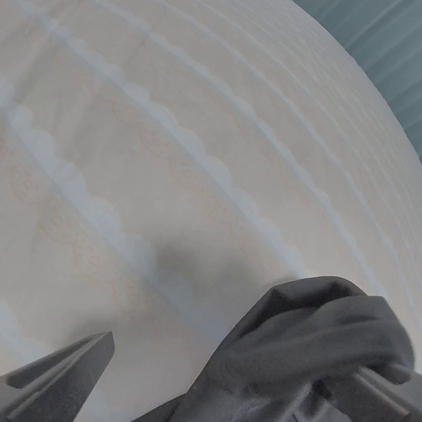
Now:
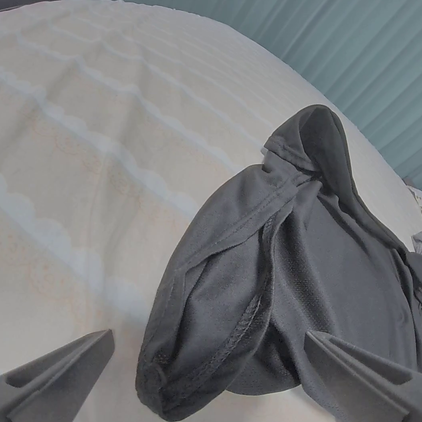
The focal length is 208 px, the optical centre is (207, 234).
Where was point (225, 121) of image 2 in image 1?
[128, 283]
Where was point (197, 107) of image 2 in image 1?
[65, 252]
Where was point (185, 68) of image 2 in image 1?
[112, 91]
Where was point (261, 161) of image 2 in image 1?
[179, 390]
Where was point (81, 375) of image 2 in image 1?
on the gripper
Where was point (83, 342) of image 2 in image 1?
on the gripper
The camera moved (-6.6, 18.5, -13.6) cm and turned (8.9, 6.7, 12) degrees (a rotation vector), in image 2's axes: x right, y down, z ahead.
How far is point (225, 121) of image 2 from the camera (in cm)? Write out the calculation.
Same point in image 1: (128, 283)
Lens distortion: too large to triangulate
Estimated depth ≈ 22.8 cm
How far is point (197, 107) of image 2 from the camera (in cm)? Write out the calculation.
Same point in image 1: (65, 252)
Lens distortion: too large to triangulate
Estimated depth ≈ 21.6 cm
